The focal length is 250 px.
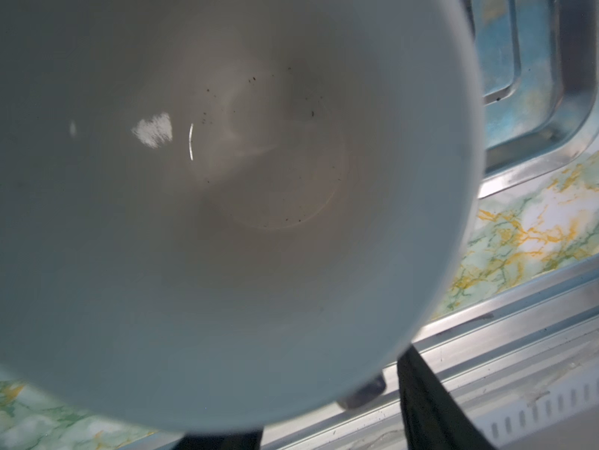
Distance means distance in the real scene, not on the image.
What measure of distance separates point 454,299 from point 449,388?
67 millimetres

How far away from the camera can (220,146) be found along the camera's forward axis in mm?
116

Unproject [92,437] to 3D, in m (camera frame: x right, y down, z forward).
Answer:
(-0.118, 0.114, 0.172)

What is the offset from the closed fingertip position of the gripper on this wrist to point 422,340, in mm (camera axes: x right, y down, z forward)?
(69, 25, 63)

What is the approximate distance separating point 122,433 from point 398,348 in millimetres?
197

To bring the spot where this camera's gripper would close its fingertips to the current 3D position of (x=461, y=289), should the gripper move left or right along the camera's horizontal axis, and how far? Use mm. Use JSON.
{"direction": "right", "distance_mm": 89}

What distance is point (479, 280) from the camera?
0.146 metres

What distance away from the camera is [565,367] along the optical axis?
0.540ft

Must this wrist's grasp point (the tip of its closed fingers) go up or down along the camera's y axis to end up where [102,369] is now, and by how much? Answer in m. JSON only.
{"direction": "up", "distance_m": 0.020}

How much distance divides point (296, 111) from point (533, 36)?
0.401 ft

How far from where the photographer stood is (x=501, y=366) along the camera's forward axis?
0.166 meters

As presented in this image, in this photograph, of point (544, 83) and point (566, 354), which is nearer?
point (544, 83)

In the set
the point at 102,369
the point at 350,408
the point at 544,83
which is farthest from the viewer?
the point at 350,408

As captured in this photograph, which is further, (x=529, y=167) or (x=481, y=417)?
(x=481, y=417)

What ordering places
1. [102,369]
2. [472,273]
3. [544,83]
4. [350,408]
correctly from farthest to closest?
[350,408] > [472,273] > [544,83] > [102,369]

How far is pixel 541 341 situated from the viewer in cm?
16.1

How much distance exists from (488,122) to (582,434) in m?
0.253

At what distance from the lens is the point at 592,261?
143 millimetres

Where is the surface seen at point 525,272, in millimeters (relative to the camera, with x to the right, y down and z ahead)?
(144, 28, 144)

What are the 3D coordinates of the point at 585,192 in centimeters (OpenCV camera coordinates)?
(17.2, -1.7, 12.9)

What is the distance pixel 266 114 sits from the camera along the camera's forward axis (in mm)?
112

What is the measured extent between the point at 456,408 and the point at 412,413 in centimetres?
2.0

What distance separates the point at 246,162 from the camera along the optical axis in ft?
0.388

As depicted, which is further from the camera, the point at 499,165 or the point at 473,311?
the point at 473,311

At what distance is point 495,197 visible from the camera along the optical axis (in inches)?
5.10

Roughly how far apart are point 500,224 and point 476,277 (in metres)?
0.033

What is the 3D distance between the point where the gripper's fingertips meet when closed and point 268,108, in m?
0.098
